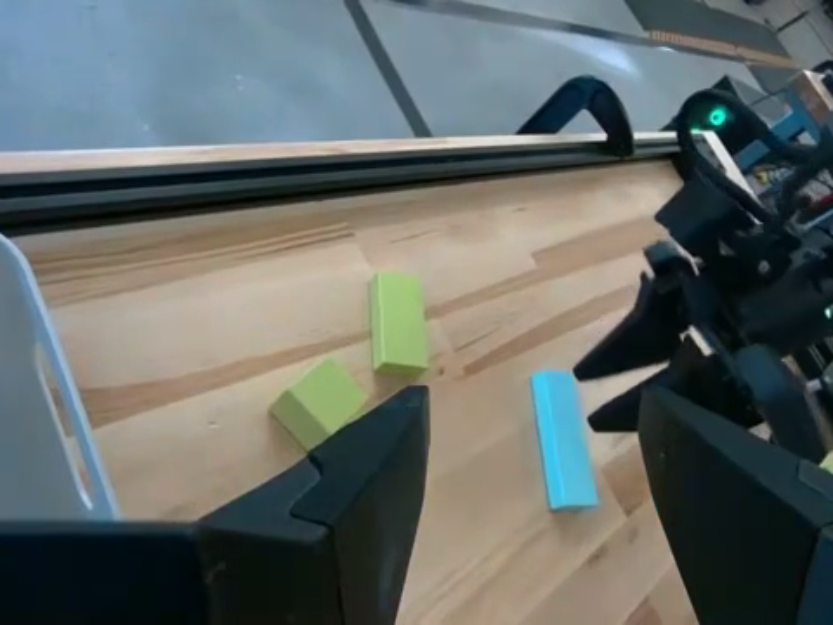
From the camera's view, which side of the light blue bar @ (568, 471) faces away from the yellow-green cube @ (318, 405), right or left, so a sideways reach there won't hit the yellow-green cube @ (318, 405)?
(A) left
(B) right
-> (B)
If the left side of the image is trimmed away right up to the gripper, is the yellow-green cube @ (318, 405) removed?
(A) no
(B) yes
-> (B)
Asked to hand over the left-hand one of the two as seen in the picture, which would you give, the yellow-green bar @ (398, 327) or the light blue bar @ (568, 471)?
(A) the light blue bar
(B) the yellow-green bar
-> (B)
